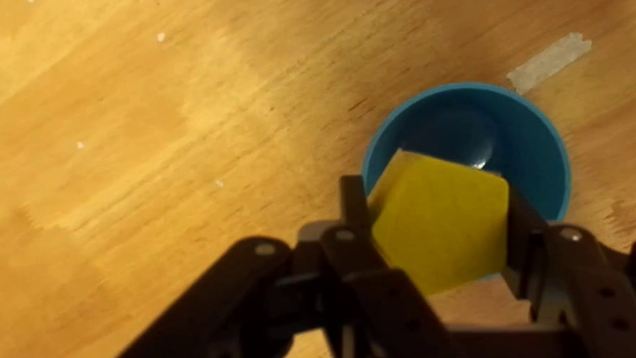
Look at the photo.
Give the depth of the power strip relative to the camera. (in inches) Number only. Not in the image
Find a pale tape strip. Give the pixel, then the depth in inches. (549, 63), 10.7 inches
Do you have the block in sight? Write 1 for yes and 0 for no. 1
